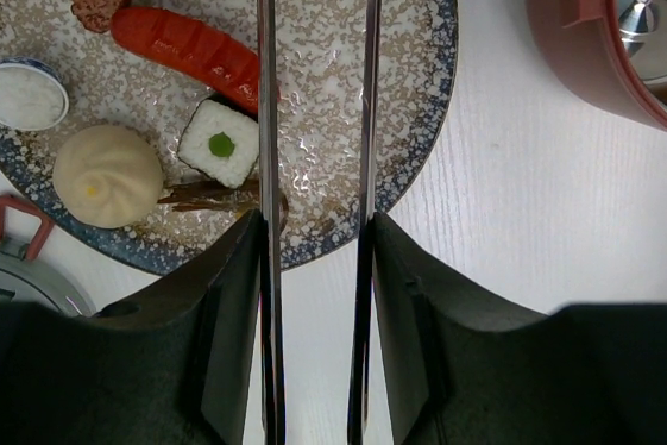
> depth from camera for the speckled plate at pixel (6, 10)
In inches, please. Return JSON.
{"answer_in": 10.0}
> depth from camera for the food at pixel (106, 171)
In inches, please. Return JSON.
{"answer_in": 9.7}
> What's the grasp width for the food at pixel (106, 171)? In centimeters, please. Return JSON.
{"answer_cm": 5.7}
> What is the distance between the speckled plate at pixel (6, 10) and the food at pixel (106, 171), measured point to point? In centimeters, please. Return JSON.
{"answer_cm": 10.8}
